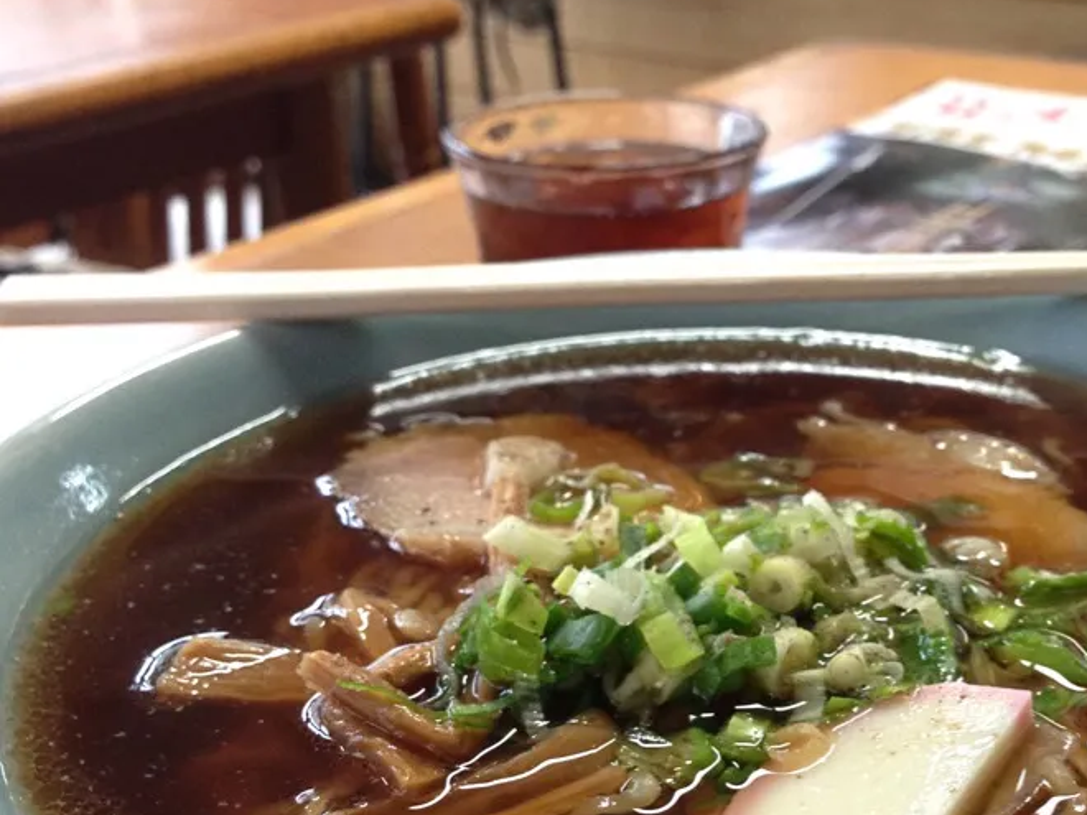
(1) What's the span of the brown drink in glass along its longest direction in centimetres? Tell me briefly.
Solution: Approximately 7.2 centimeters.
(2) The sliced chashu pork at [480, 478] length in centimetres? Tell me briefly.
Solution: I'd put the sliced chashu pork at [480, 478] at 7.6 centimeters.
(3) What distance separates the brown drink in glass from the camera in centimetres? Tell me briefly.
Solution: Around 58.8 centimeters.
